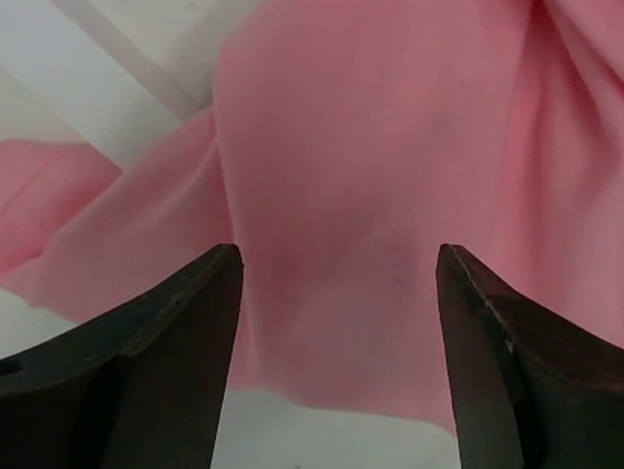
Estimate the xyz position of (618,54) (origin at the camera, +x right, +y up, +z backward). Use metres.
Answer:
(0.076, 0.045, -0.139)

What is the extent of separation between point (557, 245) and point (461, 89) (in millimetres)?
57

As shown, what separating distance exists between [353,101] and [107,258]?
3.75 inches

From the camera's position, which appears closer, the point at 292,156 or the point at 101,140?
the point at 292,156

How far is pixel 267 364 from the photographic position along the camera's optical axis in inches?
7.92

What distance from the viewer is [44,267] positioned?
0.20m

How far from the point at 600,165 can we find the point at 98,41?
156mm

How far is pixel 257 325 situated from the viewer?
0.20m

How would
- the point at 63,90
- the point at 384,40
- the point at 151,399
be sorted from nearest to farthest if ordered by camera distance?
the point at 151,399, the point at 384,40, the point at 63,90

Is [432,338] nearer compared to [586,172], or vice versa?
[586,172]

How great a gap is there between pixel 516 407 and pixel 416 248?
111 millimetres

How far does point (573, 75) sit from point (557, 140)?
1.9 cm

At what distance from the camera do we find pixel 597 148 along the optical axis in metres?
0.16

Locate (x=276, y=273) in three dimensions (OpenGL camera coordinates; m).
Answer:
(-0.011, -0.012, -0.188)

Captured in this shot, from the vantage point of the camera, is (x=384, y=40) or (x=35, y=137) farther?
(x=35, y=137)

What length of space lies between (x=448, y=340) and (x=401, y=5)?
0.303ft

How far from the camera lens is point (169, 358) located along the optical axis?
0.326 feet

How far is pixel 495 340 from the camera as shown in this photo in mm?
86

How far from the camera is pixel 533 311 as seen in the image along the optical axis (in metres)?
0.10

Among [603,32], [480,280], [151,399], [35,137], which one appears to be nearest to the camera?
[151,399]

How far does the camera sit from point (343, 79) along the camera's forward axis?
167 mm

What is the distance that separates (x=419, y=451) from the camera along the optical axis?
0.28 m

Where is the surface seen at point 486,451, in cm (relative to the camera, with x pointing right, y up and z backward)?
(2.7, -3.3, -9.2)
